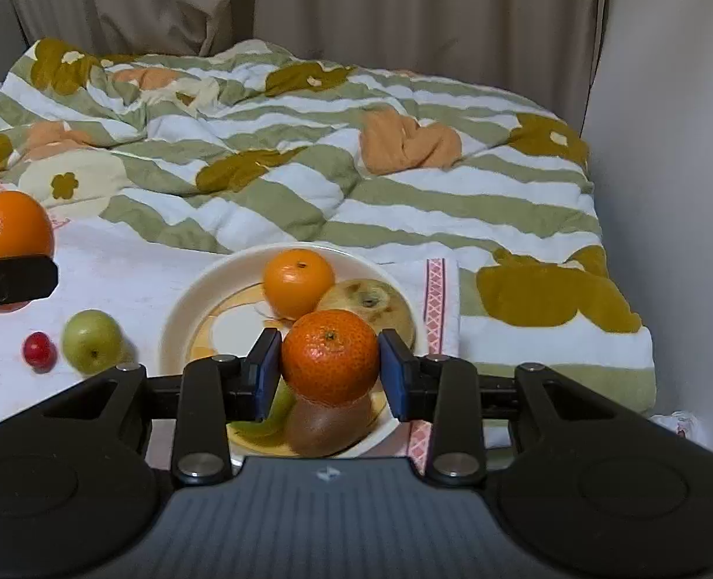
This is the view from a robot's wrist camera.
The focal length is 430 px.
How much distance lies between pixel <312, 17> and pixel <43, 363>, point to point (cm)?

131.7 centimetres

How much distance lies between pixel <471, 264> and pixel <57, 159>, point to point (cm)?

85.9 centimetres

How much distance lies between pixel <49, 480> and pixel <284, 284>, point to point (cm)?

28.6 centimetres

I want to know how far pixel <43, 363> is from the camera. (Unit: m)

0.300 metres

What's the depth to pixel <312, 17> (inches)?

47.5 inches

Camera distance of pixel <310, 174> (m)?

0.738 metres

